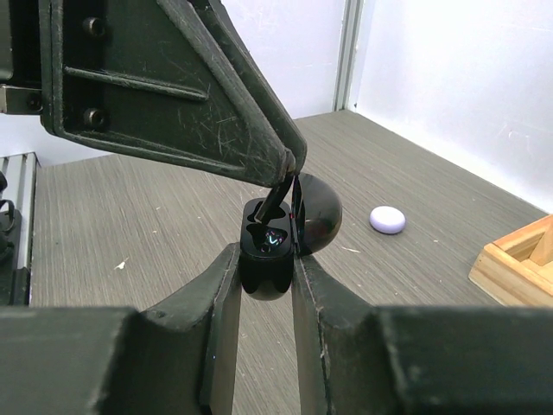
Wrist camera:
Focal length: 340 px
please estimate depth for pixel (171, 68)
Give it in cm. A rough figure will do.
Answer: ~11 centimetres.
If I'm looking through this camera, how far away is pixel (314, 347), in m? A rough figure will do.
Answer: ~0.07 metres.
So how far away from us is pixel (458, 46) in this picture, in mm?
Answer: ~609 millimetres.
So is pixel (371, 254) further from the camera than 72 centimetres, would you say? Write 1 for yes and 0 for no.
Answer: 0
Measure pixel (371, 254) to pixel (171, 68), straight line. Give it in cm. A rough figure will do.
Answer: ~38 centimetres.
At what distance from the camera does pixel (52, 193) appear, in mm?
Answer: ~543 millimetres.
